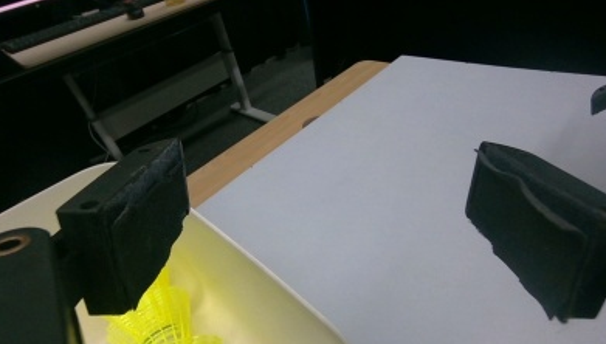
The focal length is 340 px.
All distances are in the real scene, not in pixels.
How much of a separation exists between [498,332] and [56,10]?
5.824 ft

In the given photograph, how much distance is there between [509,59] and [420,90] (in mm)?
490

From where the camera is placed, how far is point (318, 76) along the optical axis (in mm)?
1649

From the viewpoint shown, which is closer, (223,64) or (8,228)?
(8,228)

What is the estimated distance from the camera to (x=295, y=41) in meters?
2.680

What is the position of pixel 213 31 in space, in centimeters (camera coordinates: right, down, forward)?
(-49.9, -77.7, 185.5)

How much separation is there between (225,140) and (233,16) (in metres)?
0.931

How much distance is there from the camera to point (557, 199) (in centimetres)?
6.8

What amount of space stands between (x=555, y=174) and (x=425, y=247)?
10.14 inches

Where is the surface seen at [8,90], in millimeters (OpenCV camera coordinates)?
(-732, -202, 830)

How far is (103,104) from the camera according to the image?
5.218 feet

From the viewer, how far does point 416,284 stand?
28.8 centimetres

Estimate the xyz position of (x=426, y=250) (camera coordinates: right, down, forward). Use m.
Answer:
(0.115, 0.073, 0.312)

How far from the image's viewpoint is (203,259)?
244 millimetres

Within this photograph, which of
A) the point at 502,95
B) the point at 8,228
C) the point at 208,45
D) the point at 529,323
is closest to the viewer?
the point at 8,228

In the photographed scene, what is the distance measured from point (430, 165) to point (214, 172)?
30.2cm

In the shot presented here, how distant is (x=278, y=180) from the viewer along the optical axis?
434 mm

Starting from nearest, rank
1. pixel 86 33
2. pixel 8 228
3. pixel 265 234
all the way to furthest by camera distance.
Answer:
1. pixel 8 228
2. pixel 265 234
3. pixel 86 33

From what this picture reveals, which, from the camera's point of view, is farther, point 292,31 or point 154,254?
point 292,31

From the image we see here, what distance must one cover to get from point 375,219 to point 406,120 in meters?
0.199

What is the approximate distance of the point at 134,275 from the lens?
74 millimetres

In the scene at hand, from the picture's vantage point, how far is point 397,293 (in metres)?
0.285
